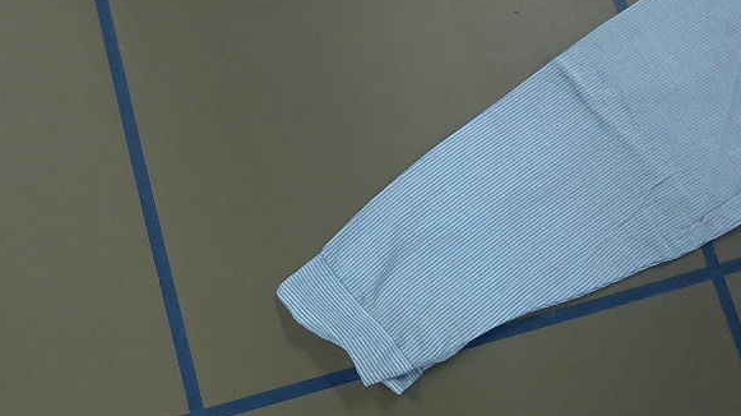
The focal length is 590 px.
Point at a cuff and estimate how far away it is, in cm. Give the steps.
Position in the image: (313, 294)
Edge pixels: (296, 272), (386, 379)
Size in the image = √((386 - 296)² + (379 - 272)²) = 140 px
True size ≈ 10.0 cm
Distance = focal length × true size / size in the image = 590 × 10.0 / 140 = 42.1 cm
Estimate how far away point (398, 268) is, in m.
0.440
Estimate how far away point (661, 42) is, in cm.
47.5
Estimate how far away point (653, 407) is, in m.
0.436
